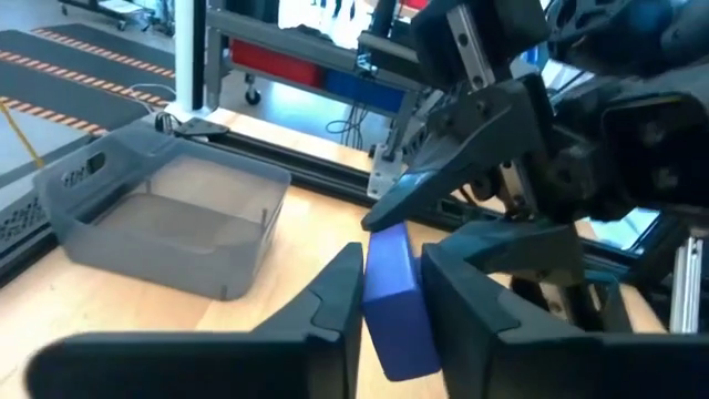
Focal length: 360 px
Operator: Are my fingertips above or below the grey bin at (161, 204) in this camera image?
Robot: below
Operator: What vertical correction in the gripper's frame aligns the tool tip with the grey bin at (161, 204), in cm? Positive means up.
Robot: -8.9
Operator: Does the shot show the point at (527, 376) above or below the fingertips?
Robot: below
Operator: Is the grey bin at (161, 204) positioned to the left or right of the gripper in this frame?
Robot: left
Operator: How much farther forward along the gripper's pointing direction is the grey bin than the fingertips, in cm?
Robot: 29.7
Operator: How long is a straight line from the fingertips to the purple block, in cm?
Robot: 2.3
